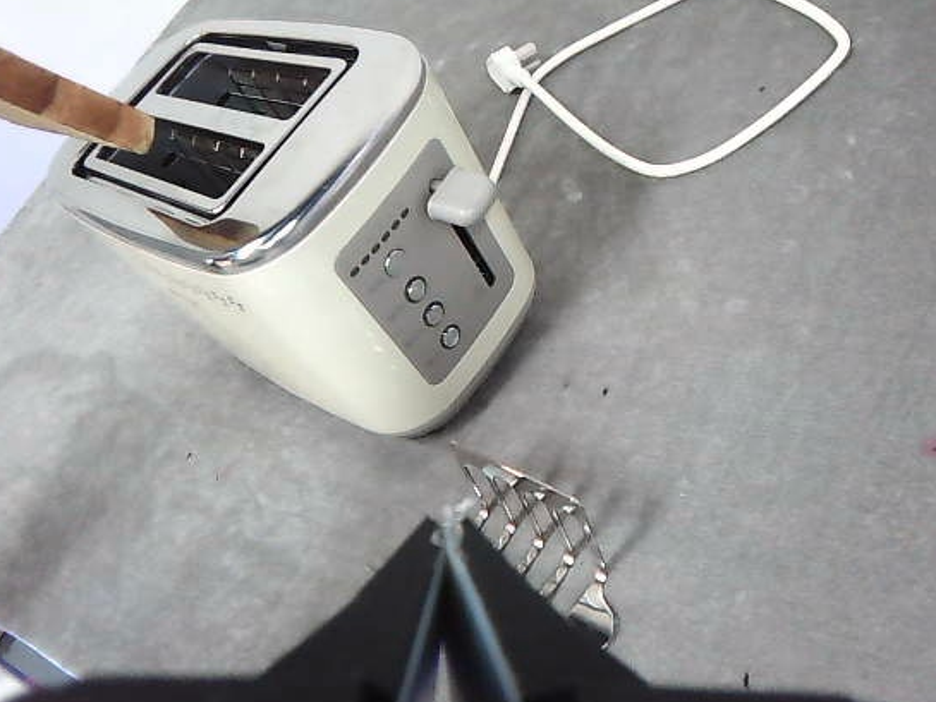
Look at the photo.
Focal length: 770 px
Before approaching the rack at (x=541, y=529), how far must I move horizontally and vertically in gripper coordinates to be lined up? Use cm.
It's 4.3 centimeters to the right and 14.7 centimeters down in the gripper's frame.
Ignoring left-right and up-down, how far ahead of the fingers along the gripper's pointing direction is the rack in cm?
23.5 centimeters forward.
